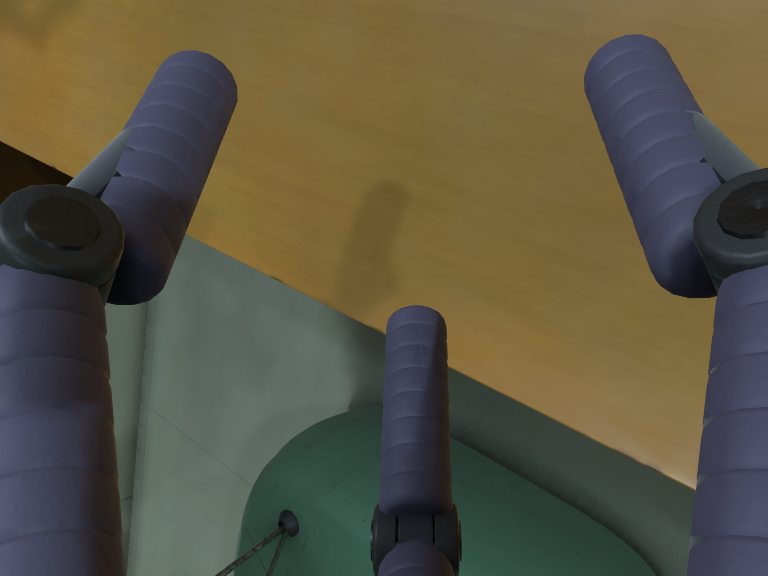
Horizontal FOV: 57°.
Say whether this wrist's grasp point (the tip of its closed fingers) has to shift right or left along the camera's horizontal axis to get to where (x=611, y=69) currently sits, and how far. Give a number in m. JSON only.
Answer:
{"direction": "right", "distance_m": 0.030}

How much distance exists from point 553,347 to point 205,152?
6.74 inches

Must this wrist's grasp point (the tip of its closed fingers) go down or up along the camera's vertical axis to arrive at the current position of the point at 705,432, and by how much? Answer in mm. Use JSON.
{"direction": "down", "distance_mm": 29}

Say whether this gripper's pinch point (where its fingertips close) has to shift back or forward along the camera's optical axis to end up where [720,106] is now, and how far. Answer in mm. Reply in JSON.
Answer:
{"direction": "forward", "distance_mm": 74}

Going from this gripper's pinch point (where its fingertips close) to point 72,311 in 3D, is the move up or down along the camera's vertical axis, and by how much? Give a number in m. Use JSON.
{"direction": "down", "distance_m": 0.018}

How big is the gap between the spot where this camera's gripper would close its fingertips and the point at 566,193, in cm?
12.2

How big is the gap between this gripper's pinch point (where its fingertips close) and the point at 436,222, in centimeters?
14.3

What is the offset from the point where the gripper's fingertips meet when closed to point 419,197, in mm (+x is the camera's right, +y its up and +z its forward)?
(9, 20, 145)

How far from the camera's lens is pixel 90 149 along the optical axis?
421 millimetres

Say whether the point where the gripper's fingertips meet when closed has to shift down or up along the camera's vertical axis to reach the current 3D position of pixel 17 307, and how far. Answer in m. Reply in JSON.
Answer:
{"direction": "down", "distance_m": 0.017}

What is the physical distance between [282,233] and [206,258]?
30.08 inches

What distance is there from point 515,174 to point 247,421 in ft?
2.877

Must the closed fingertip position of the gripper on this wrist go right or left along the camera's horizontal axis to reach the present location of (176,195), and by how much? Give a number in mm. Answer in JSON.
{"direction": "left", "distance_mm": 33}

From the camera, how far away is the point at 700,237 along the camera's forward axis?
0.255 ft

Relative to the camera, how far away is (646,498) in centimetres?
67.7

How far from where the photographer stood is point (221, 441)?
3.615 feet

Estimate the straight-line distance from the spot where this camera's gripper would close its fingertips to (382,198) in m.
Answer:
0.158

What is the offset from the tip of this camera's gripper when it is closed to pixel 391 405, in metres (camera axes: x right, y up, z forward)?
(-0.003, -0.039, 0.014)

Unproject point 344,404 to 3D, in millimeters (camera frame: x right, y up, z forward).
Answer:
(-51, -151, 918)

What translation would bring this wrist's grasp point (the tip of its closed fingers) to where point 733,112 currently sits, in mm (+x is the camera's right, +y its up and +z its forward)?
(94, 35, 72)
